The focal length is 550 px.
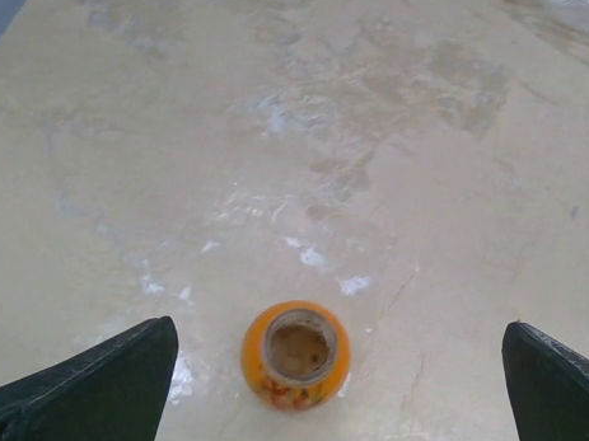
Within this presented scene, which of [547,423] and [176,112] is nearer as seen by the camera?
[547,423]

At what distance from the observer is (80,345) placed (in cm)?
38.2

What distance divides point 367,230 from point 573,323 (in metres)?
0.173

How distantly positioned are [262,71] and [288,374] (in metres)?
0.274

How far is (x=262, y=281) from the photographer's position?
39.9cm

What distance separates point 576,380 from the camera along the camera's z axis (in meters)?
0.093

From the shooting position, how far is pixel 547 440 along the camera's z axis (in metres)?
0.106

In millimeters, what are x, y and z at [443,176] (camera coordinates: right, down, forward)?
(120, -36, 432)

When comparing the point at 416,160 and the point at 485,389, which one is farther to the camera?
the point at 416,160

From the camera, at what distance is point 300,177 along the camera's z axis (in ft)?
1.404

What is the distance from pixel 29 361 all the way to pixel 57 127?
172mm

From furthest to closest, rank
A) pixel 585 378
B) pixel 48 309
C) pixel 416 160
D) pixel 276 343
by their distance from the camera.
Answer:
pixel 416 160
pixel 48 309
pixel 276 343
pixel 585 378

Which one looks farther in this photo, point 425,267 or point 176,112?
point 176,112

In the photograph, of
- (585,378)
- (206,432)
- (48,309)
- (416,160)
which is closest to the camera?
(585,378)

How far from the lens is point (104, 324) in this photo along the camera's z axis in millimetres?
387

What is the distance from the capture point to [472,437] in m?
0.363

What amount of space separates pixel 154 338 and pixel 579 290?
36.7 cm

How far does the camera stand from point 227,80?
0.455 metres

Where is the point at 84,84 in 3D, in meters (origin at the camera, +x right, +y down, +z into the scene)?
(-0.160, -0.105, 0.450)

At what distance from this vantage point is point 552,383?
0.103m

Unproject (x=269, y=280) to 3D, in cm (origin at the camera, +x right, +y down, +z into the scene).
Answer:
(-1.7, 4.3, 39.9)

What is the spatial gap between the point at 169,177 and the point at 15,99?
5.17 inches

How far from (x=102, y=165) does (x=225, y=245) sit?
0.362ft
